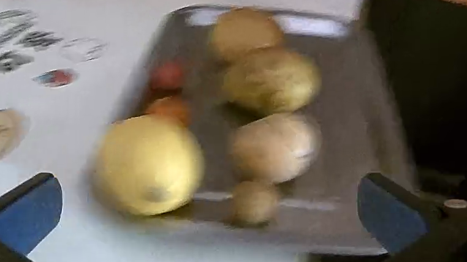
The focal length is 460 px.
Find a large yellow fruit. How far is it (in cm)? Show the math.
Pixel: (149, 164)
Edges: (148, 115), (148, 217)
Apparent span = 217 − 115 = 102 px
True span ≈ 5.6 cm
Depth = focal length × true span / apparent span = 460 × 5.6 / 102 = 25.3 cm
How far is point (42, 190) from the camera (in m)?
0.112
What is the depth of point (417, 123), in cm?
103.6
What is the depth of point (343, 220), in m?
0.248
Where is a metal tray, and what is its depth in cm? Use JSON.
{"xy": [351, 86], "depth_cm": 38.3}
